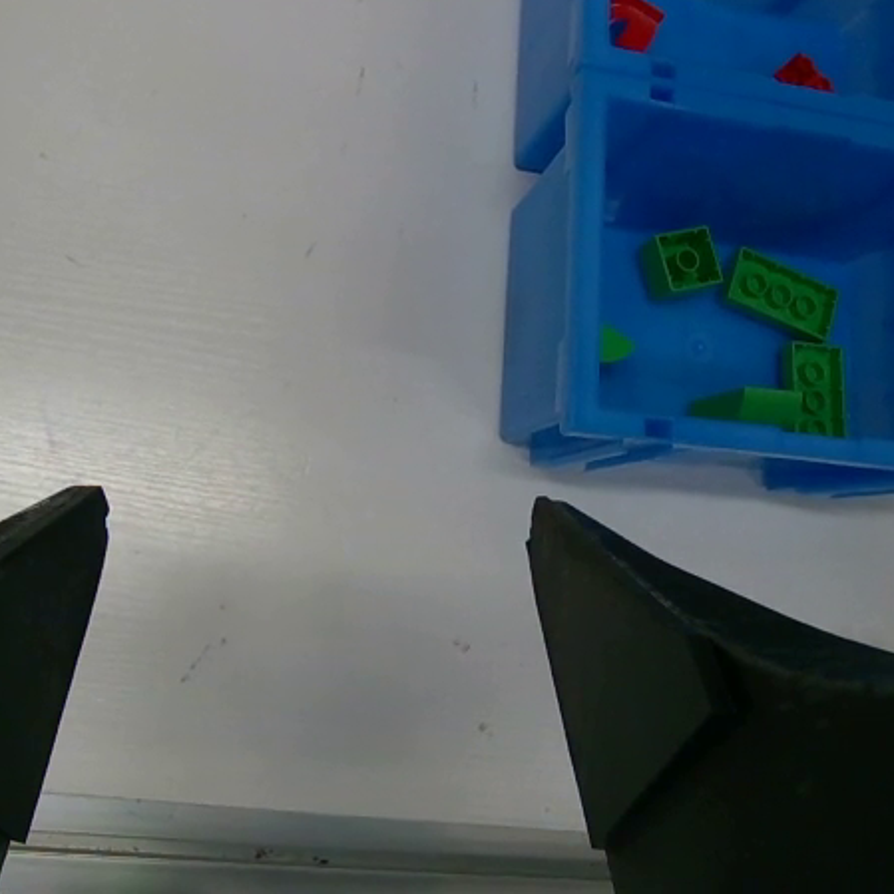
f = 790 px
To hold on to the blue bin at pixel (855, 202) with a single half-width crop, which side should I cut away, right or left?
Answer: left
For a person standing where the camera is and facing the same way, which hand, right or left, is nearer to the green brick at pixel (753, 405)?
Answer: right
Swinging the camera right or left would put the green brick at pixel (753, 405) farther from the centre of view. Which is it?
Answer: left
